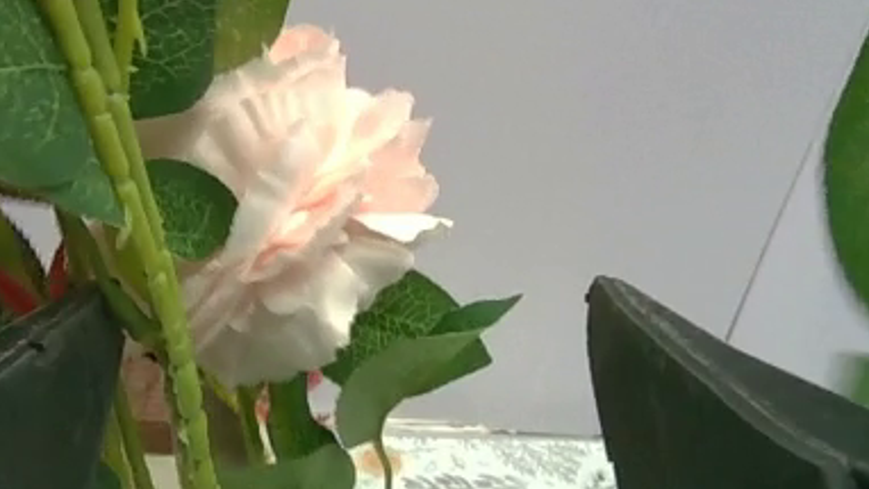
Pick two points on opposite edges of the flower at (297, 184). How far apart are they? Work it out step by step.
Actual span ≈ 5.0 cm
Endpoints: (264, 56), (340, 346)
Apparent span = √((340 - 264)² + (346 - 56)²) = 300 px
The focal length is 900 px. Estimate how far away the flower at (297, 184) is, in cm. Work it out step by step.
Distance from the camera = focal length · actual span / apparent span = 900 · 5.0 / 300 = 15.0 cm
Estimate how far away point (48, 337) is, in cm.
11.5
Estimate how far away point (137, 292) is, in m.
0.135
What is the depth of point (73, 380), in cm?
12.4
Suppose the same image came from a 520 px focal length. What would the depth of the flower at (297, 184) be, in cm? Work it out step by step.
Distance from the camera = focal length · actual span / apparent span = 520 · 5.0 / 300 = 8.7 cm
